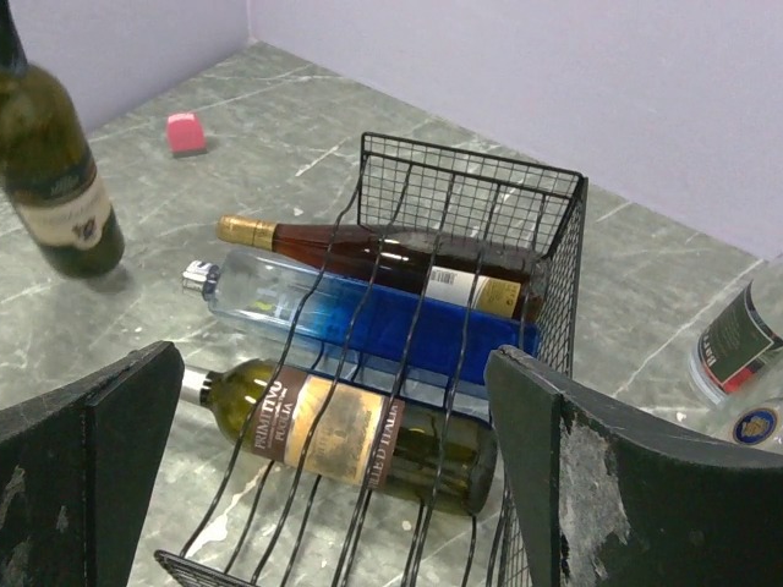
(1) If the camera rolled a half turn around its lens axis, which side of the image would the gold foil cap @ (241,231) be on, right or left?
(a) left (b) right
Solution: b
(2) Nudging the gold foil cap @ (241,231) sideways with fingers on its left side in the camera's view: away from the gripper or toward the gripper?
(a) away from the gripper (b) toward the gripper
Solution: b
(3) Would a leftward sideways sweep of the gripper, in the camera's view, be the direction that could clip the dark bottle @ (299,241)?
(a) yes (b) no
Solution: a
